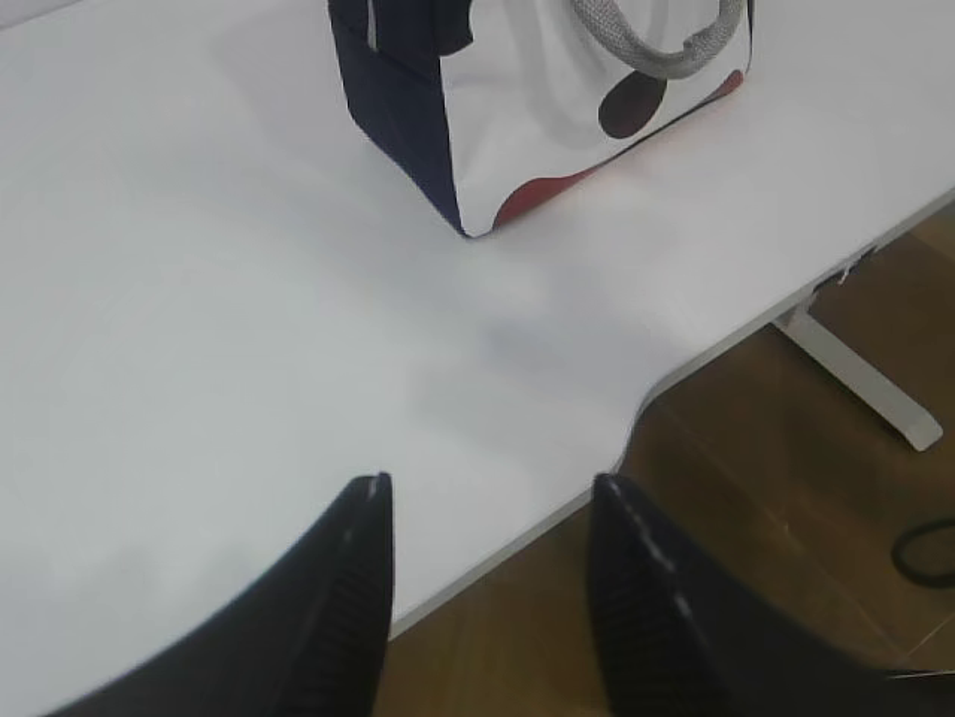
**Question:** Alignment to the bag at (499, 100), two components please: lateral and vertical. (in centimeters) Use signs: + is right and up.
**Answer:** [0.6, 5.3]

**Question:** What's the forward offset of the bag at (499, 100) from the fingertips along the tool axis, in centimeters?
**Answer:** 28.5

